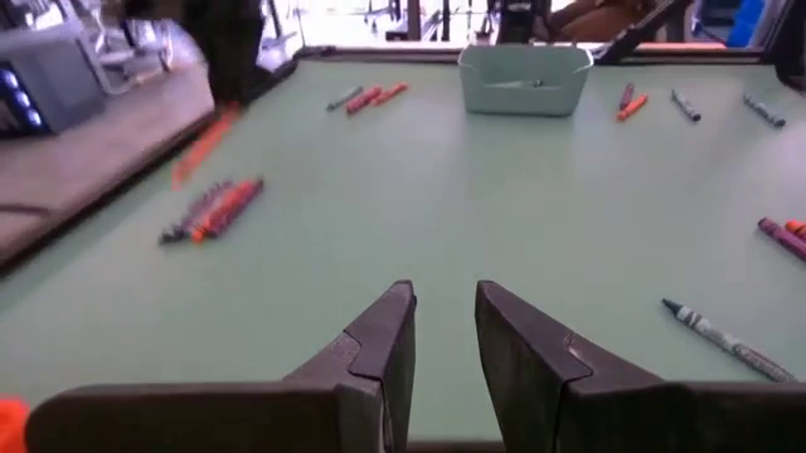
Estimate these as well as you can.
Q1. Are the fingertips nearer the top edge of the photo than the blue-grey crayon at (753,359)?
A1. Yes

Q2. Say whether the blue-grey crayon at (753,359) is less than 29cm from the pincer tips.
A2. Yes

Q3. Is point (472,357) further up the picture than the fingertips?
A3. No

